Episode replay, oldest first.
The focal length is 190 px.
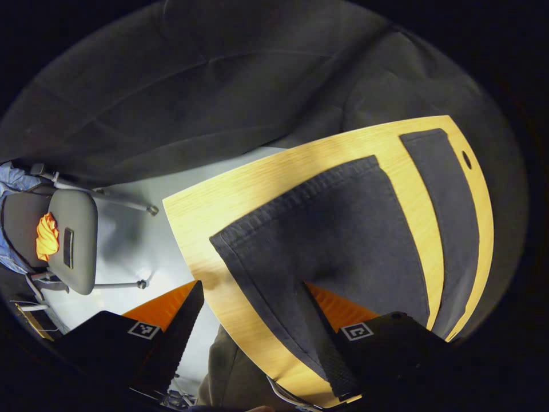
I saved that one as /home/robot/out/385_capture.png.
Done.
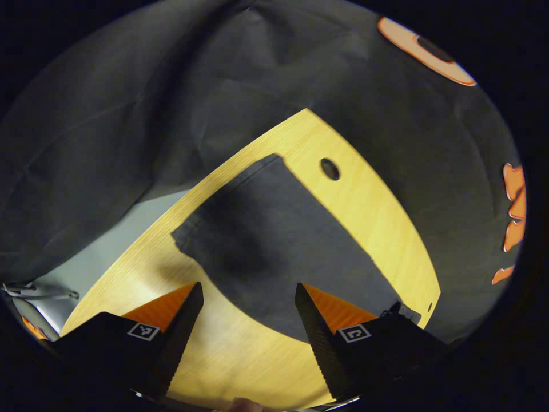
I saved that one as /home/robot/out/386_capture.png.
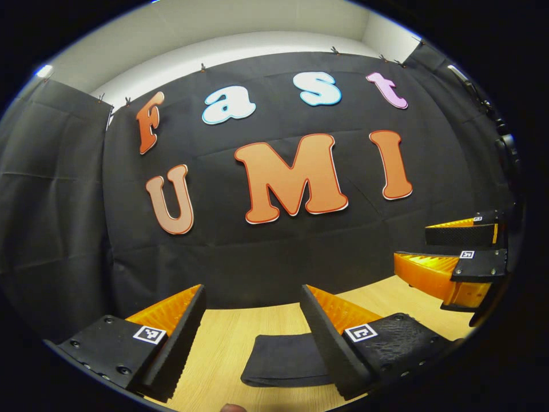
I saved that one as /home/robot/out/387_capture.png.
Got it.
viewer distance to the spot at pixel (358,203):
632 mm
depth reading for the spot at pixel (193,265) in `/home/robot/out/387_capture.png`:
643 mm
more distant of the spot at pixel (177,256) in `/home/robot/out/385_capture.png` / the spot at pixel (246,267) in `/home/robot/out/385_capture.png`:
the spot at pixel (177,256) in `/home/robot/out/385_capture.png`
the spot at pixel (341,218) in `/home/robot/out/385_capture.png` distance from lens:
184 mm
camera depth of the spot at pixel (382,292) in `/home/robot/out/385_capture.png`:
172 mm
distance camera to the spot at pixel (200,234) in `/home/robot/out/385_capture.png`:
170 mm
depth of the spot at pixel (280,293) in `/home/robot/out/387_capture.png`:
634 mm
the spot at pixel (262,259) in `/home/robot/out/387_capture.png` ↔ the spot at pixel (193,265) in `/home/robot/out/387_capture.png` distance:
283 mm
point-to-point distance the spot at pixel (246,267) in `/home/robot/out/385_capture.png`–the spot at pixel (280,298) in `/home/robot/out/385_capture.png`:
49 mm
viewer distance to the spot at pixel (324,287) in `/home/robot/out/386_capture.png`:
260 mm
